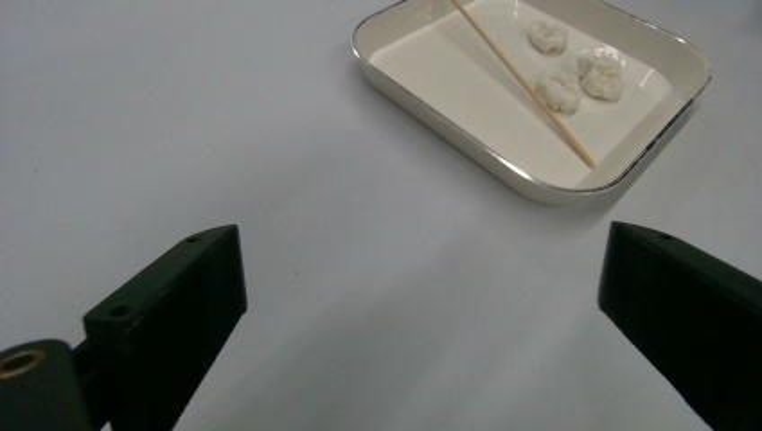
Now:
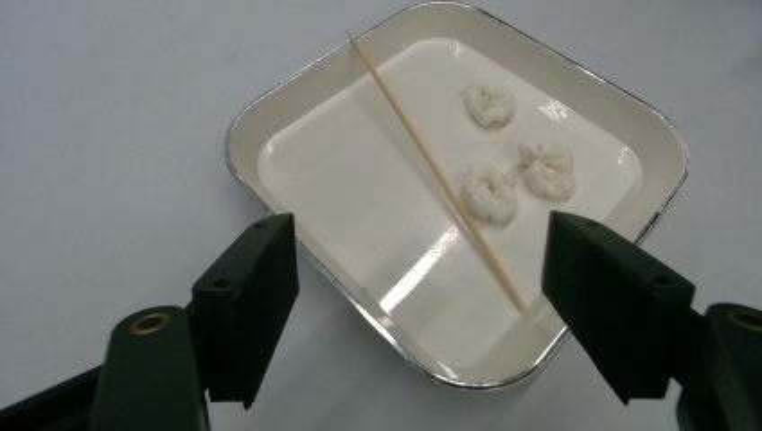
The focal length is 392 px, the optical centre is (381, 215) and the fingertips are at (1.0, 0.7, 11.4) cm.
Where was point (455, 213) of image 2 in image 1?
[532, 104]
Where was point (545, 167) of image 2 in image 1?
[600, 74]
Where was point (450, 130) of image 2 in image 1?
[518, 53]
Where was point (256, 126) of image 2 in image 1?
[371, 35]
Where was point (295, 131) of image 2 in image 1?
[396, 48]
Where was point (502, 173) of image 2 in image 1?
[568, 75]
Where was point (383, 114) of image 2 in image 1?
[464, 41]
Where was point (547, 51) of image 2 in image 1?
[591, 0]
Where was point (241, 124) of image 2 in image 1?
[362, 30]
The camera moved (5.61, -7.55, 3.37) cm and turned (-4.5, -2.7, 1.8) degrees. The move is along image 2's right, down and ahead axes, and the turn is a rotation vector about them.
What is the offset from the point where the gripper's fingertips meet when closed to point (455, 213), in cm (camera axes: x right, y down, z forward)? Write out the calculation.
Same point in image 1: (532, 104)
Lens distortion: small
With the camera's turn undone = (532, 104) rotated by (4.5, 2.7, -1.8) degrees = (554, 62)
Shift in y = 62 − 213 = -151 px
Pixels from centre = 62 − 215 = -153 px
Depth = (focal length × move down − pixels from centre × move ahead) ÷ shift = (392 × (-7.55) − (-153) × 3.37) ÷ (-151) = (-2959.6 − (-515.61)) ÷ (-151) = -2443.99 ÷ (-151) = 16.2 cm
Right of the camera = (x − centre x) × depth ÷ focal length = (455 − 381) × 16.2 ÷ 392 = 3.1 cm
Down from the camera = (y − centre y) × depth ÷ focal length = (213 − 215) × 16.2 ÷ 392 = -0.1 cm
From the fingertips = (right, down, depth) − fingertips = (3.1, -0.1, 16.2) − (1.0, 0.7, 11.4) = (2.1, -0.8, 4.8) cm
If I closed now, would that point be between the fingertips? no
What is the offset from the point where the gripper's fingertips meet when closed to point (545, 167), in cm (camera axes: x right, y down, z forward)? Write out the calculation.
Same point in image 1: (600, 74)
Lens distortion: small
With the camera's turn undone = (600, 74) rotated by (4.5, 2.7, -1.8) degrees = (627, 26)
Shift in y = 26 − 167 = -141 px
Pixels from centre = 26 − 215 = -189 px
Depth = (focal length × move down − pixels from centre × move ahead) ÷ shift = (392 × (-7.55) − (-189) × 3.37) ÷ (-141) = (-2959.6 − (-636.93)) ÷ (-141) = -2322.67 ÷ (-141) = 16.5 cm
Right of the camera = (x − centre x) × depth ÷ focal length = (545 − 381) × 16.5 ÷ 392 = 6.9 cm
Down from the camera = (y − centre y) × depth ÷ focal length = (167 − 215) × 16.5 ÷ 392 = -2.0 cm
From the fingertips = (right, down, depth) − fingertips = (6.9, -2.0, 16.5) − (1.0, 0.7, 11.4) = (5.9, -2.7, 5.1) cm
If I closed now, would that point be between the fingertips? no
